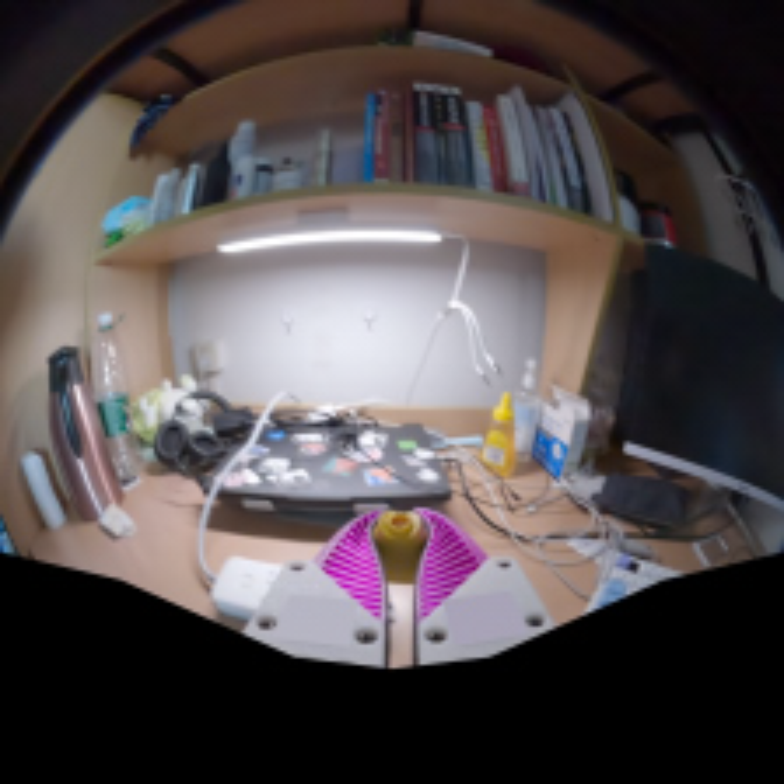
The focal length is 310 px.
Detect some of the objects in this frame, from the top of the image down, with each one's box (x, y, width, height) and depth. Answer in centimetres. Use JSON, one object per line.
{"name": "book", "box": [483, 105, 28, 87], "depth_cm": 37.2}
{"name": "yellow glue bottle", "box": [480, 392, 34, 84], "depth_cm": 51.9}
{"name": "black headphones", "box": [154, 392, 102, 84], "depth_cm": 48.1}
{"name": "black laptop with stickers", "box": [220, 424, 232, 87], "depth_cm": 44.3}
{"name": "yellow glue bottle", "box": [371, 511, 56, 73], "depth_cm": 12.6}
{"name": "white power strip", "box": [210, 556, 70, 64], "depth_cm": 23.1}

